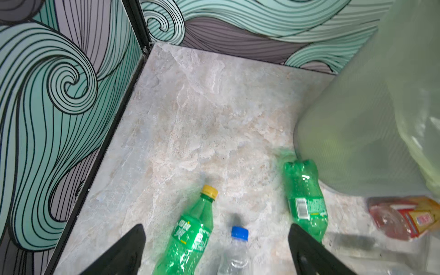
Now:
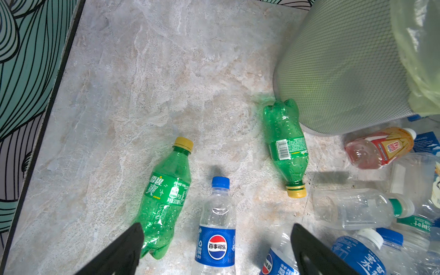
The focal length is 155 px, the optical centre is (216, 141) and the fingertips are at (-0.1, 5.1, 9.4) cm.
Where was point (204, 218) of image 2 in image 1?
[222, 268]
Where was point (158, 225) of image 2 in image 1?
[180, 269]
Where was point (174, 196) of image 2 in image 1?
[198, 243]
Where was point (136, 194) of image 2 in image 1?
[163, 232]
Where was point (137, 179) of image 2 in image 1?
[165, 217]
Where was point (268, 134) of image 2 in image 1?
[287, 188]
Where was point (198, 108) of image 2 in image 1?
[223, 157]
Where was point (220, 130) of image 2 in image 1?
[242, 179]
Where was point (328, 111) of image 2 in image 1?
[348, 175]
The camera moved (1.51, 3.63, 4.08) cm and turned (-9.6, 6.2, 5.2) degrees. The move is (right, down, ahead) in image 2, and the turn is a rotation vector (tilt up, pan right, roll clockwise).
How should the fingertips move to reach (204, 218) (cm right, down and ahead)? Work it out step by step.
Same point in image 1: (222, 268)
Lens distortion: small
Without the rotation = (222, 268) rotated by (9.6, -6.2, -5.2) degrees = (215, 229)
Disparity in x = 215 − 204 = 11 px
Pixels from centre = 215 − 216 = -1 px
Depth = (focal length × move right − pixels from centre × move ahead) / disparity = (155 × 1.51 − (-1) × 4.08) / 11 = (234.05 − (-4.08)) / 11 = 238.13 / 11 = 21.6 cm
Right of the camera ≈ -1.8 cm
Down from the camera ≈ 10.0 cm
From the fingertips = (right, down, depth) − fingertips = (-1.8, 10.0, 21.6) − (-0.1, 5.1, 9.4) = (-1.7, 4.9, 12.2) cm
Between the fingers? no
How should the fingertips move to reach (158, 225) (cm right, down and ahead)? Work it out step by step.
Same point in image 1: (180, 269)
Lens distortion: small
Without the rotation = (180, 269) rotated by (9.6, -6.2, -5.2) degrees = (177, 236)
Disparity in x = 177 − 158 = 19 px
Pixels from centre = 177 − 216 = -39 px
Depth = (focal length × move right − pixels from centre × move ahead) / disparity = (155 × 1.51 − (-39) × 4.08) / 19 = (234.05 − (-159.12)) / 19 = 393.17 / 19 = 20.7 cm
Right of the camera ≈ -7.8 cm
Down from the camera ≈ 10.5 cm
From the fingertips = (right, down, depth) − fingertips = (-7.8, 10.5, 20.7) − (-0.1, 5.1, 9.4) = (-7.7, 5.4, 11.3) cm
Between the fingers? no
